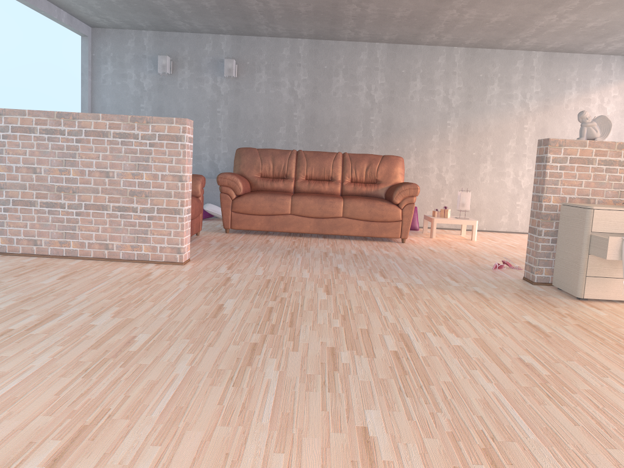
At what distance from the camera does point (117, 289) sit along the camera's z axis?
3.12m

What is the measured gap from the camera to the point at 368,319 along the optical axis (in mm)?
2780

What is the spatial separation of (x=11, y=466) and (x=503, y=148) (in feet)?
23.6

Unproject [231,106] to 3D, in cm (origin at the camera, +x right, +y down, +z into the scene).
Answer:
(-111, -175, 740)

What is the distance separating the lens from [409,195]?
577 centimetres

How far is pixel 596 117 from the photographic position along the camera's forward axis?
152 inches

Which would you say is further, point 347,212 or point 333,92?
point 333,92

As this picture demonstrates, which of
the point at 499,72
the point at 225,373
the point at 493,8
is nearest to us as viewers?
the point at 225,373

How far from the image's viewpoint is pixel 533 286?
153 inches

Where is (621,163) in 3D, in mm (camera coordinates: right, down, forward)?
(2193, -503, 3825)

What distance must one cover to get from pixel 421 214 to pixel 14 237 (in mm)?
5165

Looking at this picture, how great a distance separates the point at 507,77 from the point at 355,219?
329 centimetres

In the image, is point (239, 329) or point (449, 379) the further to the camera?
point (239, 329)

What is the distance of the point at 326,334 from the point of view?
2.49 m

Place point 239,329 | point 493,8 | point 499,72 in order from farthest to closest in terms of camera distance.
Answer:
1. point 499,72
2. point 493,8
3. point 239,329

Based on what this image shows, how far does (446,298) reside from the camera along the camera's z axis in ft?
11.0

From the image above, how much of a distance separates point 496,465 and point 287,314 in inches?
59.4

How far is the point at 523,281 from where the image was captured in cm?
406

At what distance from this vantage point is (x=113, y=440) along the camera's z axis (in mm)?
1461

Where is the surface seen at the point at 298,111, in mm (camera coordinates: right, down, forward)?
(-188, -1680, 7395)

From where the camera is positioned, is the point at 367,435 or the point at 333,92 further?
the point at 333,92

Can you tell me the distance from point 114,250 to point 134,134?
0.85m

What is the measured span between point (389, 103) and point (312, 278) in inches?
169
